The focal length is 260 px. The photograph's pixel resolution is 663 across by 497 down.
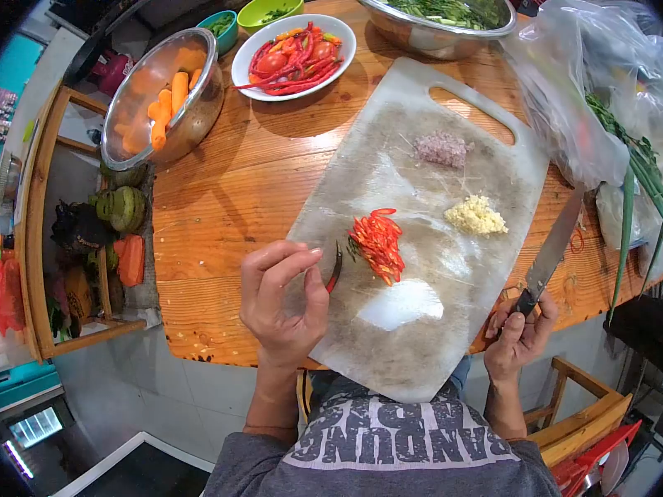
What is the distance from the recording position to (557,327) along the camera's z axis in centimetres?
23.4

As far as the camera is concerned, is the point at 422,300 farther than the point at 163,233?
No

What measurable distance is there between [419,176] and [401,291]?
0.417 feet

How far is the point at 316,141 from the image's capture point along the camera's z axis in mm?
287

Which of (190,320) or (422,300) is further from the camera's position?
(190,320)

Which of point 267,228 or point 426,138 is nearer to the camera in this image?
point 426,138

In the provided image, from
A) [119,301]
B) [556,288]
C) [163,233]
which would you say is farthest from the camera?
[119,301]

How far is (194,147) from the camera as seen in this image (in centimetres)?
30.7

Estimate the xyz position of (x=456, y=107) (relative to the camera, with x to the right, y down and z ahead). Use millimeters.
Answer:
(158, -180, 260)

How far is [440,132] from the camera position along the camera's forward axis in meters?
0.250

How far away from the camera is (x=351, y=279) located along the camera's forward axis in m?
0.269

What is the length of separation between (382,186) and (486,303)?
0.180m

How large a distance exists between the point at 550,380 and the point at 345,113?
1.417 m

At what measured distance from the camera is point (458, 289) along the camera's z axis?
9.95 inches

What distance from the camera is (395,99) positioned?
10.30 inches

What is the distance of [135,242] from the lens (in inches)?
41.31

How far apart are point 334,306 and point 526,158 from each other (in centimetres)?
30.1

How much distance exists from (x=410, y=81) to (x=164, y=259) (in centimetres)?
41.3

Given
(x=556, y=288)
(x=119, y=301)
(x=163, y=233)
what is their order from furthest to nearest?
(x=119, y=301) → (x=163, y=233) → (x=556, y=288)

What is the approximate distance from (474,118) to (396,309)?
256 millimetres

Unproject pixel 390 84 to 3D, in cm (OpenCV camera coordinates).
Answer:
(7.1, -20.4, 26.2)

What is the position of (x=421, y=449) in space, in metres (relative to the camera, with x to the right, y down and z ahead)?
(0.085, 0.196, 0.179)

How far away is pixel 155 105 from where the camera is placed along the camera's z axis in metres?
0.289
